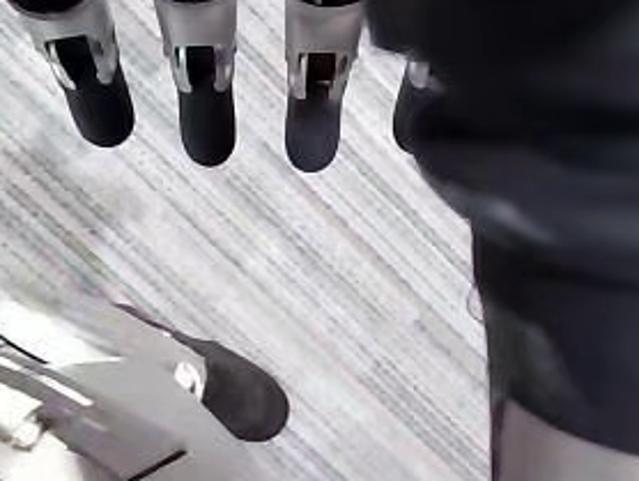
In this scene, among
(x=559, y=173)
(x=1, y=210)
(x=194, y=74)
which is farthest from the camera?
(x=1, y=210)

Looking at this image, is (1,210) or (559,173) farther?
(1,210)

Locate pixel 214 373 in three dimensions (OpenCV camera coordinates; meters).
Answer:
(-0.086, 0.110, 0.559)

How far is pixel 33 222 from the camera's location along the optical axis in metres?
0.556

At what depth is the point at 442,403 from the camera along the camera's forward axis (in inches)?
25.02

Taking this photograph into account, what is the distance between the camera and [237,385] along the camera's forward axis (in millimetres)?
567

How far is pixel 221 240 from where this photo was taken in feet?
1.958

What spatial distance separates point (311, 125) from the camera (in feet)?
0.628

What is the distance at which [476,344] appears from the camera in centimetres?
65.0

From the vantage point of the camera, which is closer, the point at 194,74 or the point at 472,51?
the point at 472,51

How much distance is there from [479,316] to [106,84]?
1.750ft

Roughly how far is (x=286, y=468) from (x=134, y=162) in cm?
29.2

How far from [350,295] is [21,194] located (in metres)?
0.288

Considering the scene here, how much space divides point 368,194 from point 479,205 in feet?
1.875

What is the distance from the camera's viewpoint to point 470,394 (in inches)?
25.34

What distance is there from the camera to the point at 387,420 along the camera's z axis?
2.035 ft

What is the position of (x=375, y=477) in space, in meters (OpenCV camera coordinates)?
(0.051, 0.214, 0.611)

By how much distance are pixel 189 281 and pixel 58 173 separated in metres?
0.136

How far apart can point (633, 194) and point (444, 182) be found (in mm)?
18

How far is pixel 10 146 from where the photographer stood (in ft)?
1.826

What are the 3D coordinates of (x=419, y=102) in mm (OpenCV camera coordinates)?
(10, -14, 75)

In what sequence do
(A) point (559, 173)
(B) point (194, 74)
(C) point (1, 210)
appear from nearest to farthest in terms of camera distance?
(A) point (559, 173) → (B) point (194, 74) → (C) point (1, 210)
